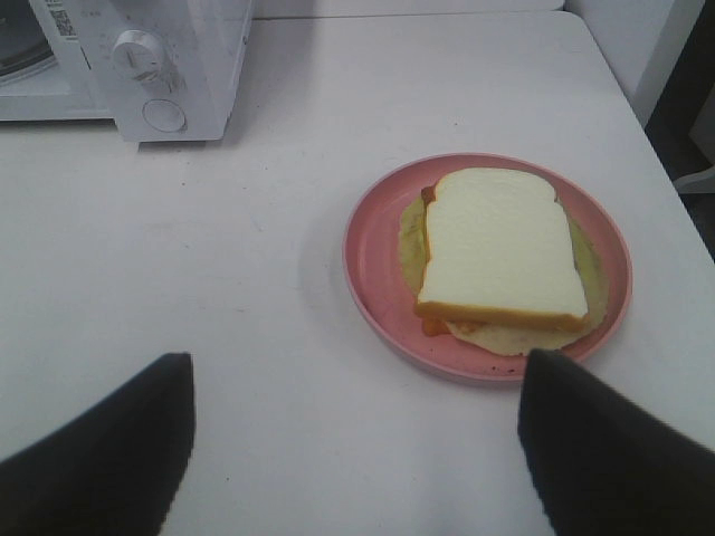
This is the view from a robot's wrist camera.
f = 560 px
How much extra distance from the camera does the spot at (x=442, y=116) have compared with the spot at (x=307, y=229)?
around 9.4 cm

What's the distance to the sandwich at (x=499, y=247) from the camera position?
around 38.5 cm

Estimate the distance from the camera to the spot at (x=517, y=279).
around 36.9 cm

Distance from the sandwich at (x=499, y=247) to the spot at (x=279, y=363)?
around 17.2 cm

